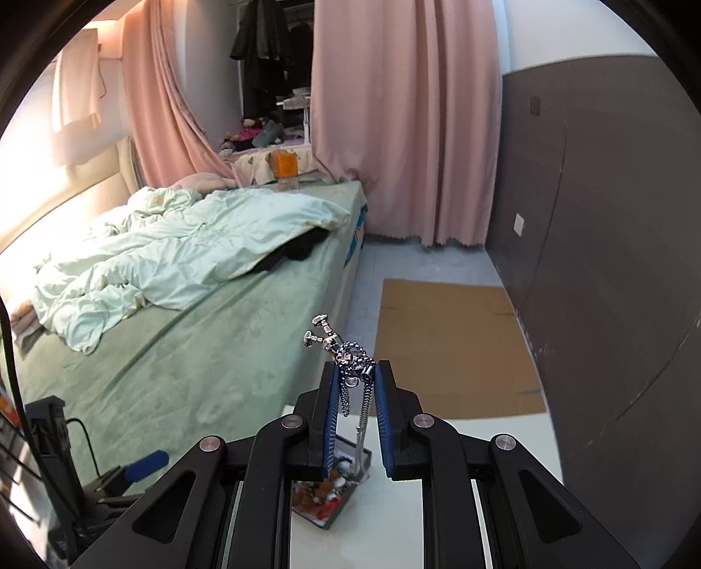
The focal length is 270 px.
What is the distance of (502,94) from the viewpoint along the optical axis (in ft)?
3.293

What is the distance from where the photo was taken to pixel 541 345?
87.1 centimetres

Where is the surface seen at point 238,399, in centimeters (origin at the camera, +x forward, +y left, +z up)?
(39.8, 19.2, -16.3)

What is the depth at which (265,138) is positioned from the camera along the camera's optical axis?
5.894 ft

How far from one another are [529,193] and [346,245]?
866mm

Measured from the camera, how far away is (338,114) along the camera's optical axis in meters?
1.143

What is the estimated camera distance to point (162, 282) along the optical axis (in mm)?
593

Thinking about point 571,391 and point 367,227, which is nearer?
point 571,391

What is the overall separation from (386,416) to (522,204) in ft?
4.397

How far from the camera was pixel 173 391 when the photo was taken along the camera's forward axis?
0.398 m

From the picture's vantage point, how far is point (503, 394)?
82.0 centimetres

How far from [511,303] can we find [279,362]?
3.837 ft

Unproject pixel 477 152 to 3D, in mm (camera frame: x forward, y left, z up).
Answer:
(1185, -660, 796)

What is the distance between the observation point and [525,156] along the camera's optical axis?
3.071 ft

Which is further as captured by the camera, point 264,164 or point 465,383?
point 264,164

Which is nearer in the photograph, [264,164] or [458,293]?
[458,293]

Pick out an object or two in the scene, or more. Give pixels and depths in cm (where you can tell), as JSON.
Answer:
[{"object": "silver chain necklace", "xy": [345, 352]}, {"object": "pale duvet", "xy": [175, 253], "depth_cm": 70.2}]

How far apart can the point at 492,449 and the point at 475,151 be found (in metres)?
1.535
